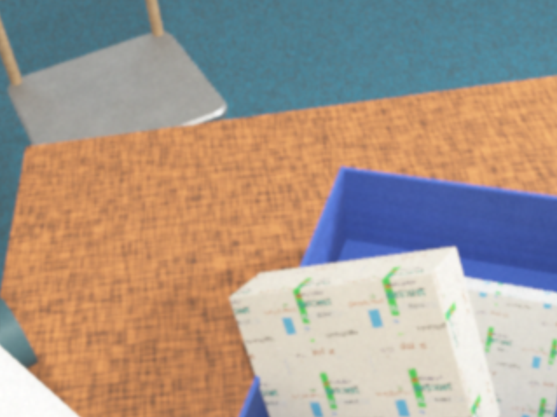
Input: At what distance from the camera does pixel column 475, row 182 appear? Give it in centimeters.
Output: roughly 115 cm
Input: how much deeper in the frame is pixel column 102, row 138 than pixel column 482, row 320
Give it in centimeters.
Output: roughly 49 cm
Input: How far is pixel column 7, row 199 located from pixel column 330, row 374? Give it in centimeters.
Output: roughly 193 cm
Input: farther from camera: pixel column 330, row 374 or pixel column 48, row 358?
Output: pixel column 48, row 358
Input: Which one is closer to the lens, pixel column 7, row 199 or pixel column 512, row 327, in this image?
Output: pixel column 512, row 327
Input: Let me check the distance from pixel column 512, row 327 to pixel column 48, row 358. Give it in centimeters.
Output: roughly 53 cm
